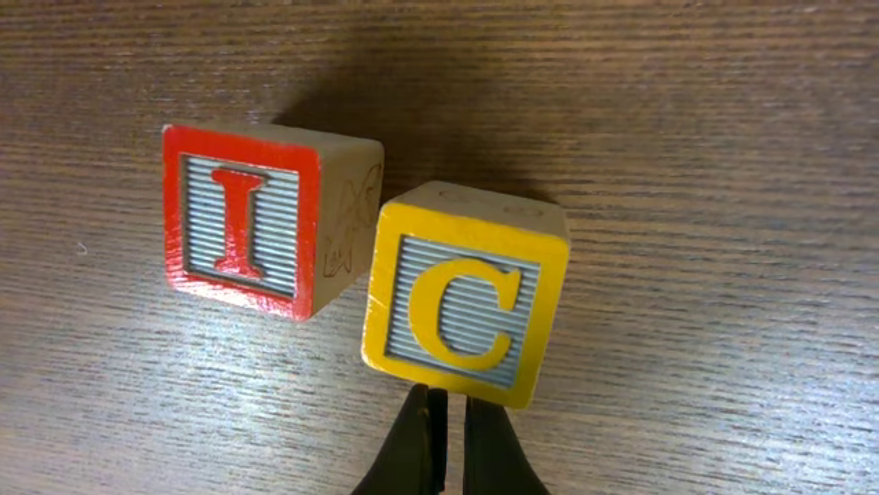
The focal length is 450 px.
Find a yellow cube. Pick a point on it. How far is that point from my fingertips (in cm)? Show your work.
Where the fingertips would meet: at (436, 406), depth: about 9.5 cm
Yellow cube: at (471, 242), depth: about 6.9 cm
Ahead = object depth - fingertip depth = 6.9 - 9.5 = -2.6 cm
Right of the fingertips: about 0.6 cm
Down from the fingertips: about -3.5 cm
Distance = sqrt(ahead^2 + right^2 + down^2) = sqrt((-2.6)^2 + 0.6^2 + (-3.5)^2) = 4.4 cm
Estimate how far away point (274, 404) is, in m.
0.124
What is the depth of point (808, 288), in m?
0.086
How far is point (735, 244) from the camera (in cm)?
8.7
